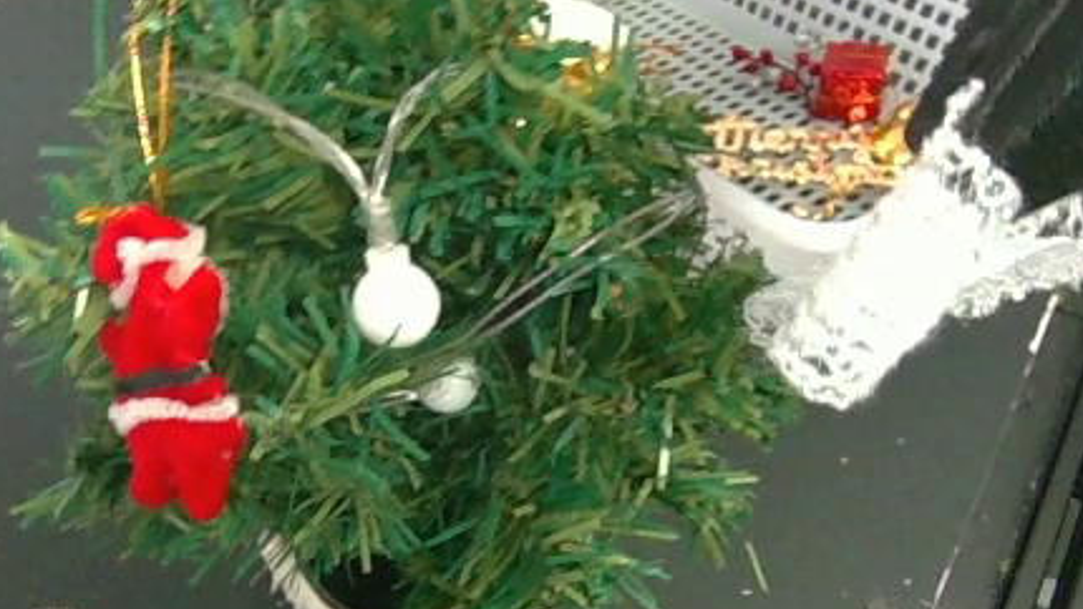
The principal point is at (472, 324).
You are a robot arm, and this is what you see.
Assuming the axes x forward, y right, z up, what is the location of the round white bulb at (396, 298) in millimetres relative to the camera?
[169, -13, 5]

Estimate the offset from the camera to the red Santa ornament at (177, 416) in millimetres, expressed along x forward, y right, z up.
[172, -52, -16]

